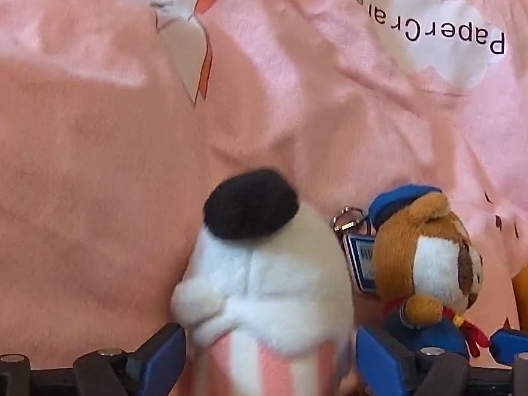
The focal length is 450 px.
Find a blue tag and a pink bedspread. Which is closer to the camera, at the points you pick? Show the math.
Blue tag: pixel (357, 245), depth ~ 20.9 cm
Pink bedspread: pixel (24, 94), depth ~ 14.6 cm
Compare the depths: 14.6 < 20.9
Answer: pink bedspread
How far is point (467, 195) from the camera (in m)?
0.334
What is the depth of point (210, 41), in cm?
25.4
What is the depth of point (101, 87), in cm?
17.4
